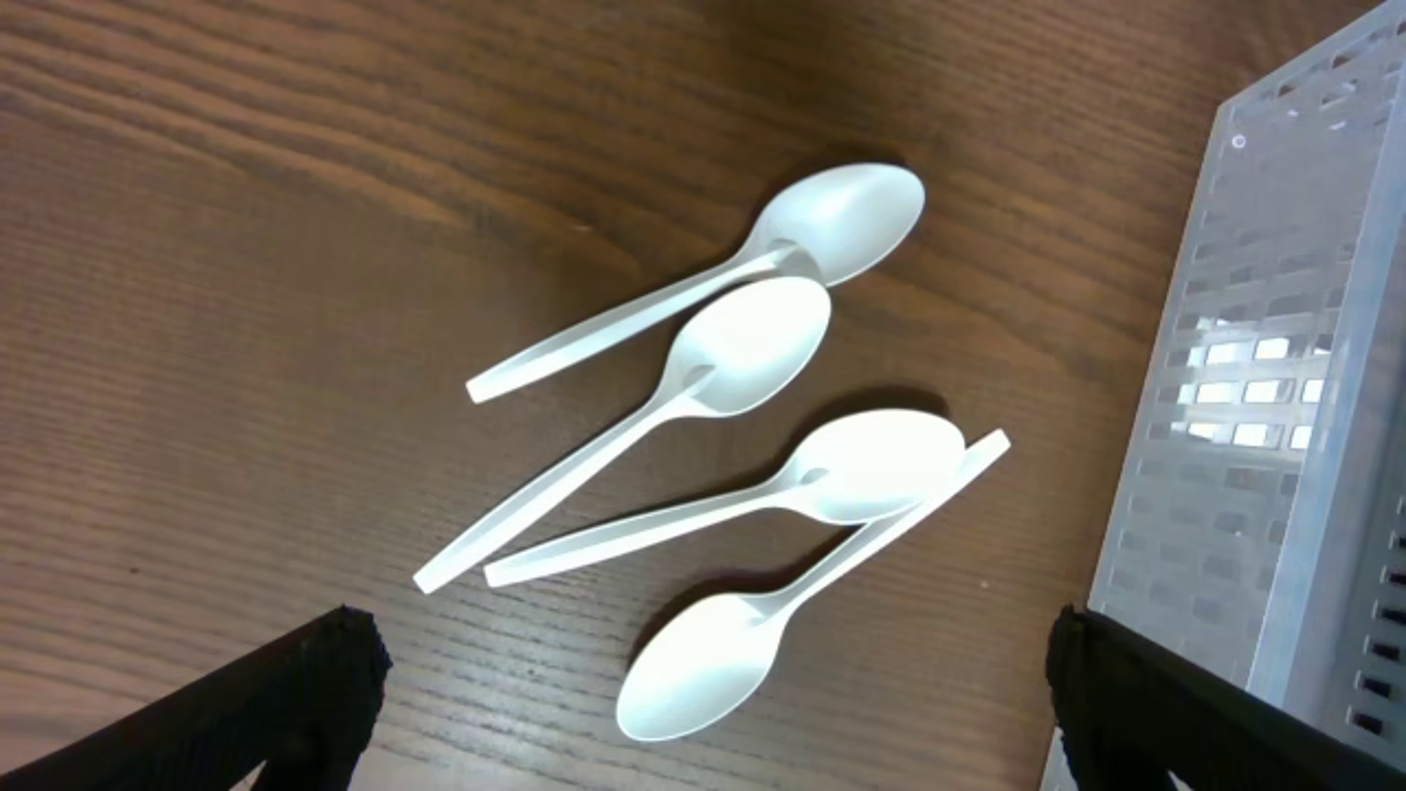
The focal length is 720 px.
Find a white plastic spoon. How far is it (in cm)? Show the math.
Pixel: (699, 669)
Edges: (620, 726), (1004, 438)
Apparent span = sqrt((1004 - 620)^2 + (726 - 438)^2) = 480 px
Actual span ≈ 17.0 cm
Depth = focal length * actual span / apparent span = 720 * 17.0 / 480 = 25.5 cm
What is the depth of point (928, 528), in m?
0.26
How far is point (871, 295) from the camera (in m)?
0.26
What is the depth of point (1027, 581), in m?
0.27
